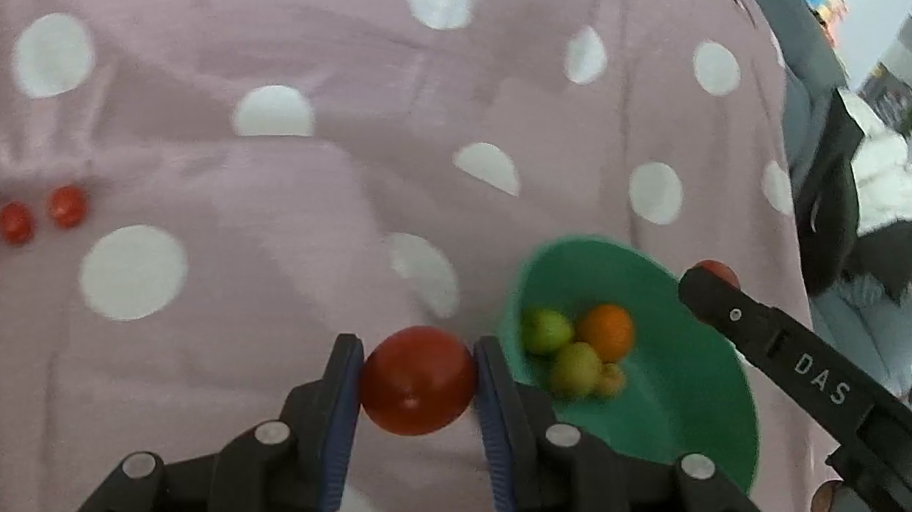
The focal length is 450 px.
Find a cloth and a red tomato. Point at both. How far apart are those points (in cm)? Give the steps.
Cloth: at (330, 69), depth ≈ 35.5 cm
Red tomato: at (420, 377), depth ≈ 11.2 cm
Difference across the image ≈ 19.2 cm
Depth difference = 35.5 - 11.2 = 24.3 cm
Distance = √(difference across the image² + depth difference²) = √(19.2² + 24.3²) = 31.0 cm
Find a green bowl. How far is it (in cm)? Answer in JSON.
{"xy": [685, 400], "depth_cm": 28.4}
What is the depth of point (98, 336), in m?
0.199
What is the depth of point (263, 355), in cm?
23.5
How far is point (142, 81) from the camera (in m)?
0.285
